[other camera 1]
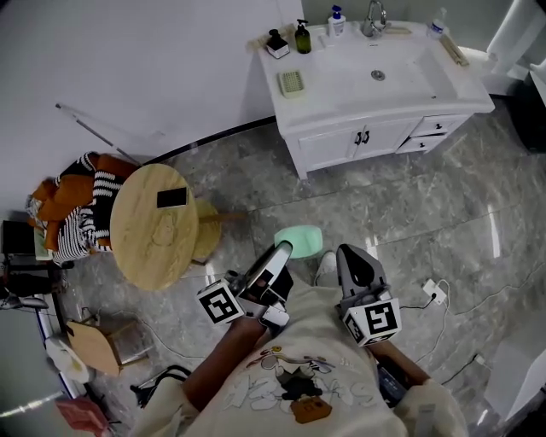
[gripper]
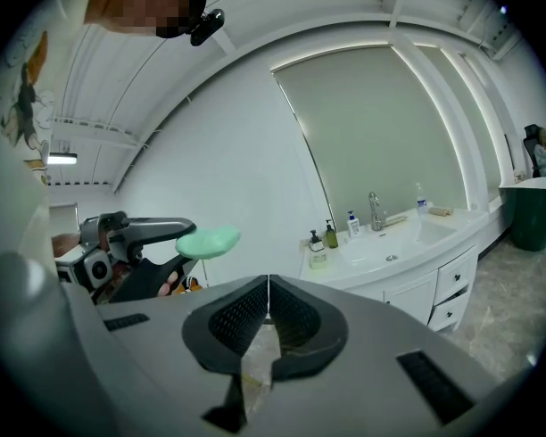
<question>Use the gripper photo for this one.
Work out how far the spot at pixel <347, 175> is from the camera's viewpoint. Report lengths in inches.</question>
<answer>36.0</answer>
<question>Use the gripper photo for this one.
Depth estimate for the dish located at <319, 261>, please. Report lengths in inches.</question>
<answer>26.2</answer>
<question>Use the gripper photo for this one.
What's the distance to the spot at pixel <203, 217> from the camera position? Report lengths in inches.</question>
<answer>49.3</answer>
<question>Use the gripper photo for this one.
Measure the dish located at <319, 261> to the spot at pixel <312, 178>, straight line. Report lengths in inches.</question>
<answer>21.9</answer>
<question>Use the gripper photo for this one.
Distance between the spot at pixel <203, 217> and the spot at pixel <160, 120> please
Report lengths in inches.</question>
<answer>59.0</answer>
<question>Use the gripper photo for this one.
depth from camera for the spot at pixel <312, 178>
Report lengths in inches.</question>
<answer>35.9</answer>
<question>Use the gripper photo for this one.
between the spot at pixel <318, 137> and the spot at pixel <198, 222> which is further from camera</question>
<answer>spot at pixel <198, 222></answer>
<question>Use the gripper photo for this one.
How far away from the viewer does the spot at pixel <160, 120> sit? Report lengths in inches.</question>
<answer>47.9</answer>
